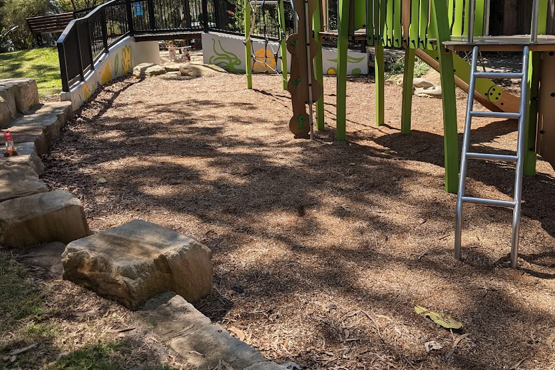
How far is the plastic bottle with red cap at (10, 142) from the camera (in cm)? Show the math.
Opposite edges: (7, 129), (11, 156)
Physical size ≈ 24.7 cm
Size in the image = √((11 − 7)² + (156 − 129)²) = 27 px
Focal length ≈ 530 px
Distance = focal length × physical size ÷ size in the image = 530 × 24.7 ÷ 27 = 484.9 cm
